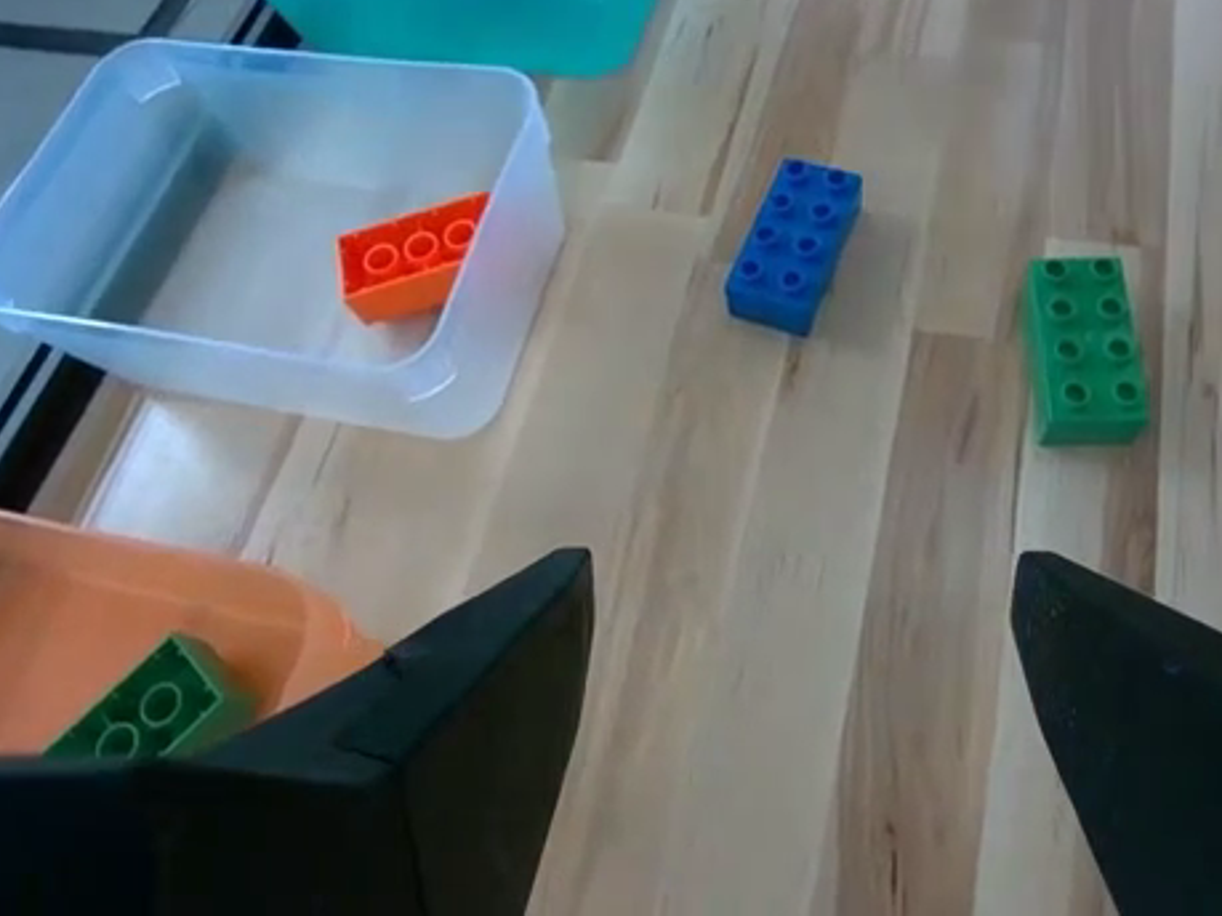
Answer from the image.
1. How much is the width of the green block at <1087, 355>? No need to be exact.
3 cm
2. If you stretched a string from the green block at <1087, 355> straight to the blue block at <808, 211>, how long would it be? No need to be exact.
11 cm
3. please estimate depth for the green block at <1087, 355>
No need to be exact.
28 cm
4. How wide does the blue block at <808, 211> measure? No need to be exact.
3 cm
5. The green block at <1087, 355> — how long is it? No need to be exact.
6 cm
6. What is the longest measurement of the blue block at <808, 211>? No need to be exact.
7 cm
